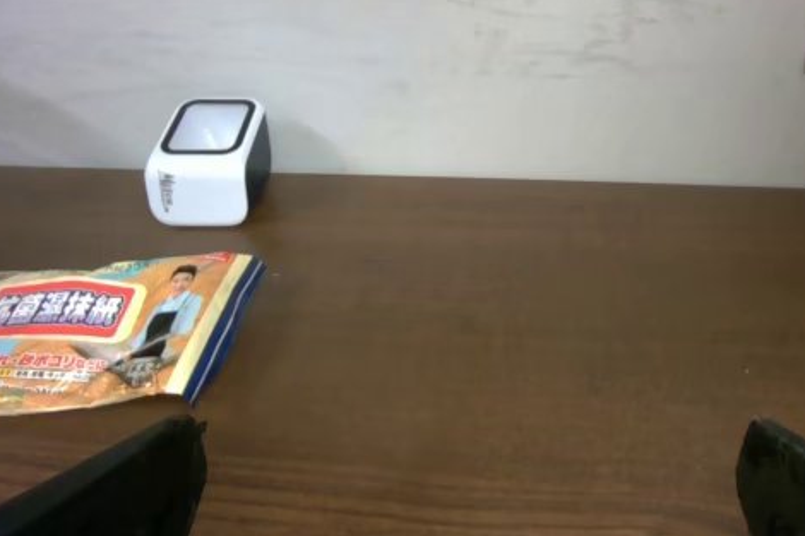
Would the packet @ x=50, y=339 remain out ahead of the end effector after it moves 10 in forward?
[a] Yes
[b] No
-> [b] No
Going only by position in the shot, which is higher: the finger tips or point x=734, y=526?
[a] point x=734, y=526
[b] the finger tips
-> [b] the finger tips
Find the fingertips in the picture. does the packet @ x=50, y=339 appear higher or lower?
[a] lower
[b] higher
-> [b] higher
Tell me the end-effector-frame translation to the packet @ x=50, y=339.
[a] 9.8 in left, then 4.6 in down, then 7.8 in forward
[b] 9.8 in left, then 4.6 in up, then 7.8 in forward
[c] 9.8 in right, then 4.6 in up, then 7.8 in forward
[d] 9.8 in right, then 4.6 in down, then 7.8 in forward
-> [a] 9.8 in left, then 4.6 in down, then 7.8 in forward
